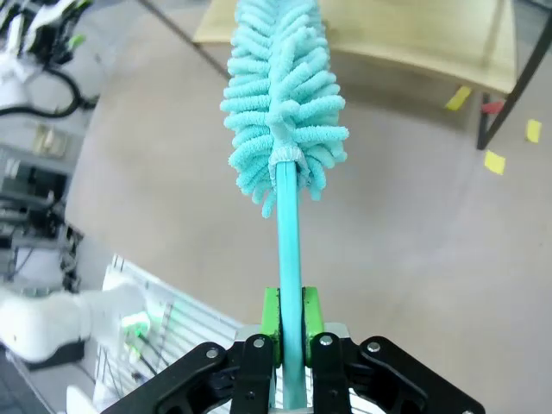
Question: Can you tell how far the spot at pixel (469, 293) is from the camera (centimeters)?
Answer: roughly 36.0 cm

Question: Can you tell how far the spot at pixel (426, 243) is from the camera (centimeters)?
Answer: roughly 39.1 cm

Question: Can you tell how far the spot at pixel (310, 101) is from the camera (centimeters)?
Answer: roughly 14.7 cm

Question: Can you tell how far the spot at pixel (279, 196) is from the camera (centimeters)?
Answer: roughly 14.0 cm

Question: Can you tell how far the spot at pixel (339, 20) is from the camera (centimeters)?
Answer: roughly 30.1 cm

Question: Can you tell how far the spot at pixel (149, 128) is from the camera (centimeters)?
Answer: roughly 59.7 cm

